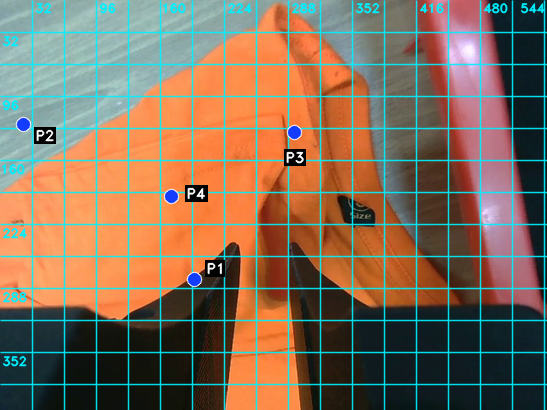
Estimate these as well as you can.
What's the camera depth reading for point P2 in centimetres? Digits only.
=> 20.0
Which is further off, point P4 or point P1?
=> point P4
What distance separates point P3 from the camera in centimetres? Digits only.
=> 14.8
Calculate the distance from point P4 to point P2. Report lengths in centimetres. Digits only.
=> 11.1
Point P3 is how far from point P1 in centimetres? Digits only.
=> 7.8
